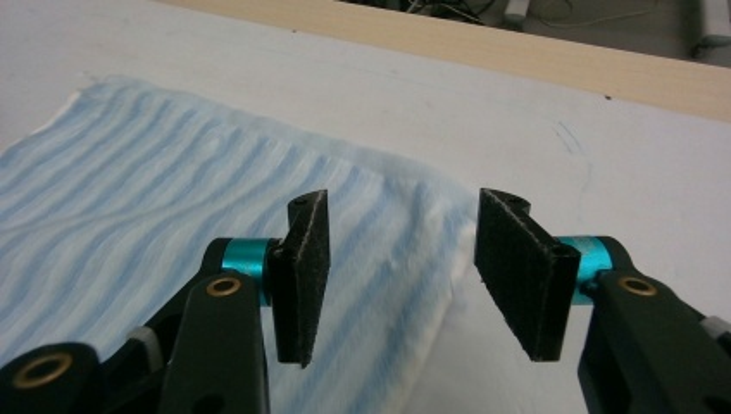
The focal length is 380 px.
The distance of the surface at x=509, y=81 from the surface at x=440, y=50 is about 51 mm.
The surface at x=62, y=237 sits 177 mm from the camera.
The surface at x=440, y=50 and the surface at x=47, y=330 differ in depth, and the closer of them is the surface at x=47, y=330.
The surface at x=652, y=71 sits 206 mm from the camera.
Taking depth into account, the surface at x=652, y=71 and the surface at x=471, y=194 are 137 mm apart.
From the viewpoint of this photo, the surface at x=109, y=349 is 141 mm away.
